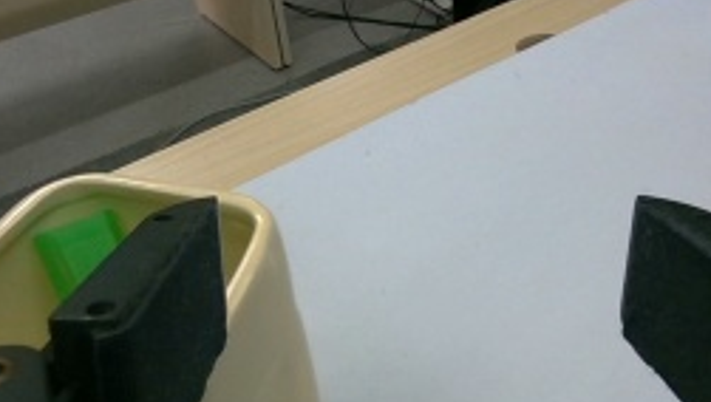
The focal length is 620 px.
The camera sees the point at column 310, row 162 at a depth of 377 mm.
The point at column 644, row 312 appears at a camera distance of 96 mm.
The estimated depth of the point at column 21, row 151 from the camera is 1687 mm.
